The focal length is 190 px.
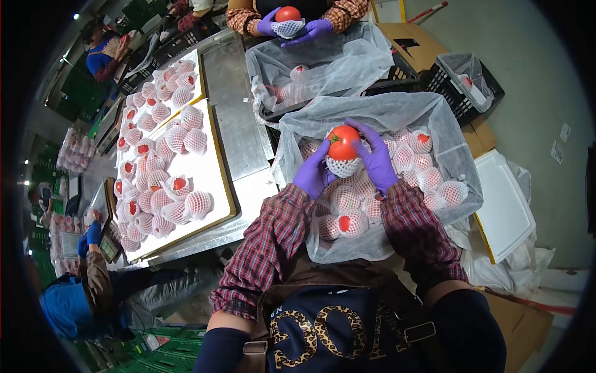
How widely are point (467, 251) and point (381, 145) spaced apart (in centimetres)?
151.9

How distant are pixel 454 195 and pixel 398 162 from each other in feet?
0.72

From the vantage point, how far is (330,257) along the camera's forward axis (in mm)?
364

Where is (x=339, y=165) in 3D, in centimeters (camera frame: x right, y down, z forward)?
(5.5, -4.7, 35.3)

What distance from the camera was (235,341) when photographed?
16.6 centimetres

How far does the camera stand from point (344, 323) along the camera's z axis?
7.07 inches

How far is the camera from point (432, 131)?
0.48 meters

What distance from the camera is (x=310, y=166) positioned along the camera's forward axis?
348 mm

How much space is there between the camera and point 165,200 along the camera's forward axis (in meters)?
0.48

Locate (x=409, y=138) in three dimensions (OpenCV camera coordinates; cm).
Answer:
(33.4, -17.3, 56.8)

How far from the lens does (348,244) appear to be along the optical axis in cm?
38.0

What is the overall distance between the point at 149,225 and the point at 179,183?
215 mm

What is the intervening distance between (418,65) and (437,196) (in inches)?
38.36

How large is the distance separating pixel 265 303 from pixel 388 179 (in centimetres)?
29.9

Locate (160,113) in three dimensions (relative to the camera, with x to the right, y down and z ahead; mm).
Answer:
(-632, -323, 570)

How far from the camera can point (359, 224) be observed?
0.50 metres

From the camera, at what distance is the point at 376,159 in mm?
322
